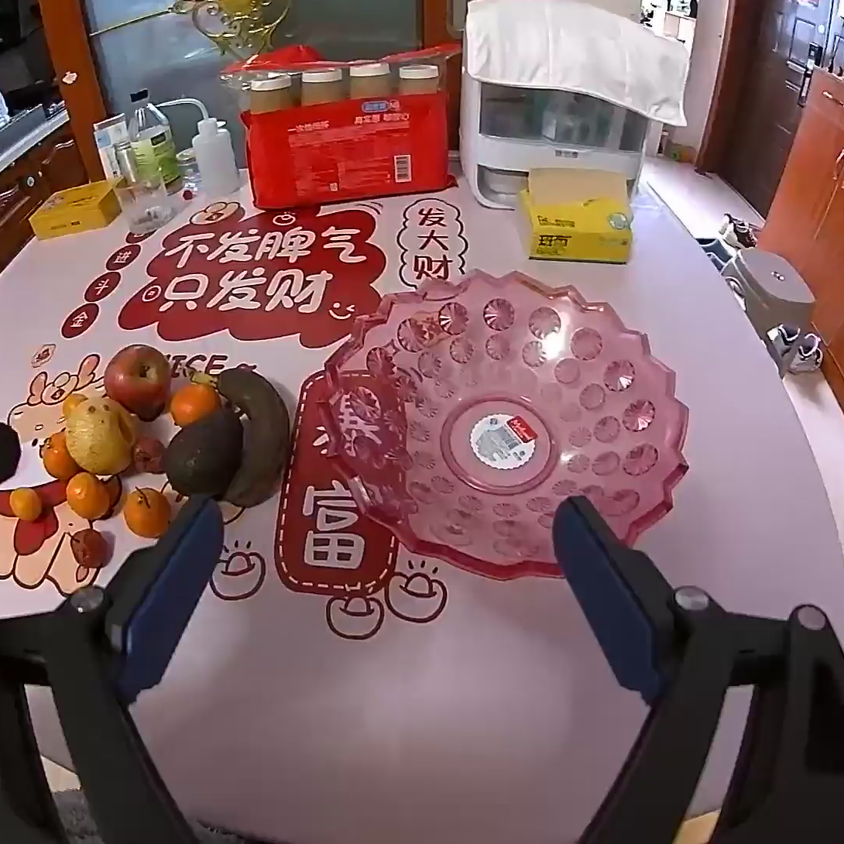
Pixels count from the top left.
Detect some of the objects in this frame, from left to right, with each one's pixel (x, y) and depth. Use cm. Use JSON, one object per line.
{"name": "small orange fruit", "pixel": [56, 460], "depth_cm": 33.7}
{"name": "yellow box", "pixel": [84, 207], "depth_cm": 64.2}
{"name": "small orange fruit", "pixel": [88, 497], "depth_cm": 31.6}
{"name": "yellow pear", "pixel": [100, 432], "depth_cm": 32.1}
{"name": "red apple", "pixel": [138, 377], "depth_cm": 37.7}
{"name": "clear drinking glass", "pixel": [142, 195], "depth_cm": 60.4}
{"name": "small orange fruit", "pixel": [146, 511], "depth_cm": 30.8}
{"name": "small orange fruit", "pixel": [192, 402], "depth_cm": 37.5}
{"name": "dark green avocado", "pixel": [204, 457], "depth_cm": 32.6}
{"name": "white plastic bottle", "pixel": [212, 146], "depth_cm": 63.5}
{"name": "red package of jars", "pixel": [319, 132], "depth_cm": 56.1}
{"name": "pink plastic fruit bowl", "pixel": [461, 416], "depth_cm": 39.3}
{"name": "yellow box", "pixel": [580, 215], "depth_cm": 50.9}
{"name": "gray plastic stool", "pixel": [773, 294], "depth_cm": 98.1}

